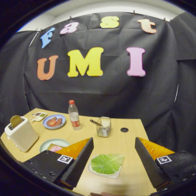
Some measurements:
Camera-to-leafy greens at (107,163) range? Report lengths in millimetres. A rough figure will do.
268 mm
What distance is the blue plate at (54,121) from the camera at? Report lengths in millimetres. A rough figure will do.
602 mm
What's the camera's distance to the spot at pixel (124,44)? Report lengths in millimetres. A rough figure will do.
614 mm
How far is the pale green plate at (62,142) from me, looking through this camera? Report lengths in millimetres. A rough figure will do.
394 mm
